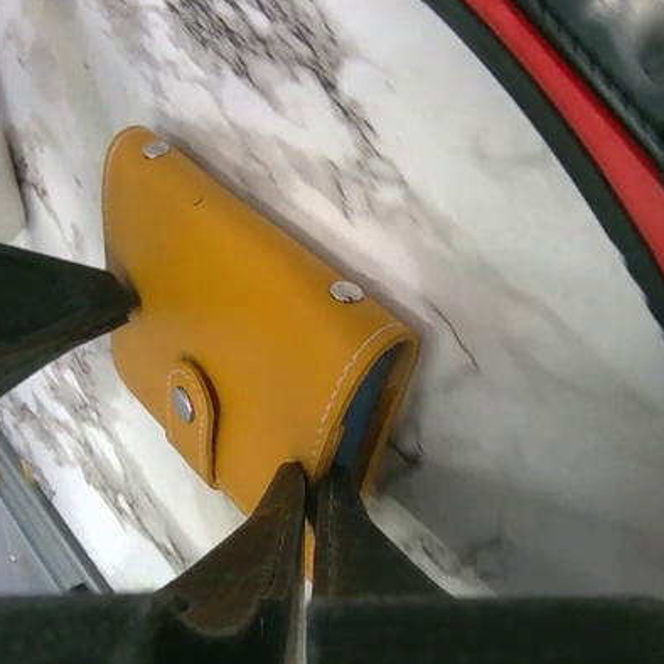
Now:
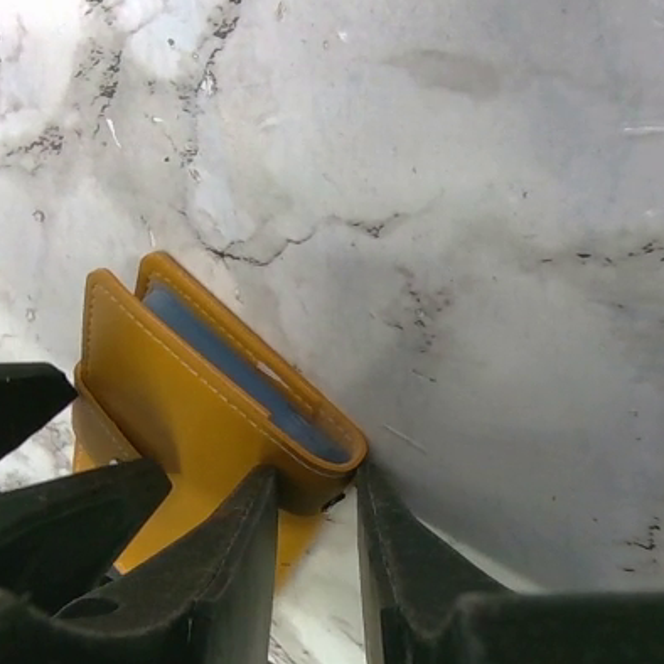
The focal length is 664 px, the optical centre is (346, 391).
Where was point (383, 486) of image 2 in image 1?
on the gripper
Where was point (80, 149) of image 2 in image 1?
out of view
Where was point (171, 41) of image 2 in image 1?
out of view
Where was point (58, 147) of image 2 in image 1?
out of view
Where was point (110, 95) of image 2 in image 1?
out of view
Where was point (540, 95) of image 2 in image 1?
out of view
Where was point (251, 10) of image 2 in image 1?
out of view
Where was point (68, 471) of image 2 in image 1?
out of view
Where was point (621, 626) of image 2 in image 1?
on the gripper
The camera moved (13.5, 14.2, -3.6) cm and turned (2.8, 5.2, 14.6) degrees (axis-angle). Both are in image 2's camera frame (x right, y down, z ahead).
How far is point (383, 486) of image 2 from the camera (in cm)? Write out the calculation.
Match in image 1: it moves with the camera, so can't triangulate
Depth ≈ 12.5 cm
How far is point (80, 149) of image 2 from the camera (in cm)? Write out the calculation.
Match in image 1: out of view, so can't triangulate
Depth ≈ 16.3 cm
